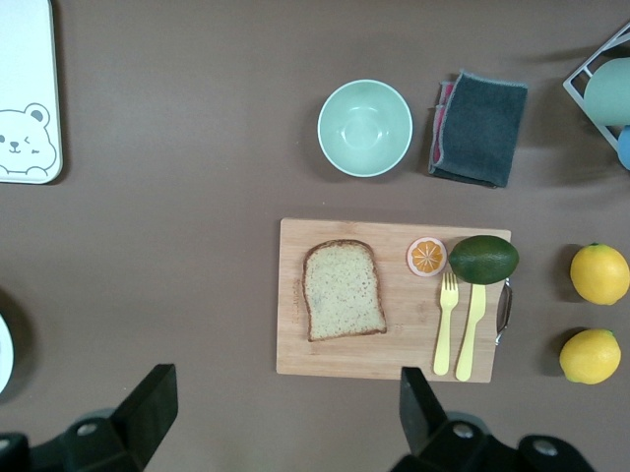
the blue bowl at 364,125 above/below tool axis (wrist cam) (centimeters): up: 17.1
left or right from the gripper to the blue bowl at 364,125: right
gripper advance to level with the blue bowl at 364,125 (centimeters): 37.8
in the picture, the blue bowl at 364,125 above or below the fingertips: above
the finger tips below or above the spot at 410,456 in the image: above
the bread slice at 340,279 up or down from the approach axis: down
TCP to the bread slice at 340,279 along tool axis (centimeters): 38.8
